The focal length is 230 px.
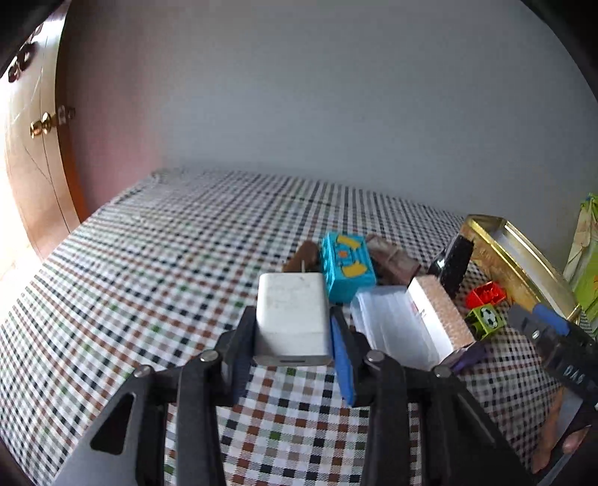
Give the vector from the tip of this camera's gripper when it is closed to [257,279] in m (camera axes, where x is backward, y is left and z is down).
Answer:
(-0.086, 0.034, -0.011)

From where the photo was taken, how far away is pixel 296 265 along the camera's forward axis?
0.655ft

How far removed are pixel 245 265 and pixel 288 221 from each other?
0.326 feet

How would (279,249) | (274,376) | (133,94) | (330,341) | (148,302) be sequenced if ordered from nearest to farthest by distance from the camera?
(330,341) < (274,376) < (148,302) < (279,249) < (133,94)

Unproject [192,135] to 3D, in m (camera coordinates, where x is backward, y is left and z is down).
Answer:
(-0.417, 0.221, -0.261)

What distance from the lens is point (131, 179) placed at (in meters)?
0.50

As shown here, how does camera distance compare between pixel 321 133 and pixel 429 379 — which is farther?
pixel 321 133

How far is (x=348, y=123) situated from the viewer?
0.36 m

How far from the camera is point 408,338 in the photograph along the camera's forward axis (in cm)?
14.3

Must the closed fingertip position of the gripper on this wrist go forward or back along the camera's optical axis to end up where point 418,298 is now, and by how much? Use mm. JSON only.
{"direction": "forward", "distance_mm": 32}

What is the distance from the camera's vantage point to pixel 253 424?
0.380ft

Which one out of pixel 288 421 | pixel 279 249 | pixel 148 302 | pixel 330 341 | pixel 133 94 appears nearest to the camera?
pixel 330 341

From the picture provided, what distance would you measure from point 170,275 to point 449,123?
1.692 feet

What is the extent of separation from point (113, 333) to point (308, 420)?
17.3 cm

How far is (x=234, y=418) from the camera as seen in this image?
0.12m

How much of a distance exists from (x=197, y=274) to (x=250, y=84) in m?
0.37

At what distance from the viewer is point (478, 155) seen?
12.96 inches

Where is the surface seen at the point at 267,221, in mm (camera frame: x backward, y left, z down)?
(-295, 33, -43)

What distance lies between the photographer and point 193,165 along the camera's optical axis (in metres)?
0.46

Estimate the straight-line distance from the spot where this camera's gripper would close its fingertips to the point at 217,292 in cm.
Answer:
9.7

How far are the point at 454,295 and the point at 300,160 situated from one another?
35.6 cm

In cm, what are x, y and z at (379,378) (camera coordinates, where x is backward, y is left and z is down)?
(-6.4, -2.9, 4.1)

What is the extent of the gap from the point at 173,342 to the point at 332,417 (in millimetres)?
130

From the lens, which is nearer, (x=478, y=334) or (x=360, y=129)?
(x=478, y=334)

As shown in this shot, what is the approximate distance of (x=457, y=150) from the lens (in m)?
0.34

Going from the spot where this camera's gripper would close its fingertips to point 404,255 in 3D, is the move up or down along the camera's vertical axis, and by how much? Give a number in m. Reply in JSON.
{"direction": "up", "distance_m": 0.034}

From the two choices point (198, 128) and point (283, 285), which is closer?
point (283, 285)
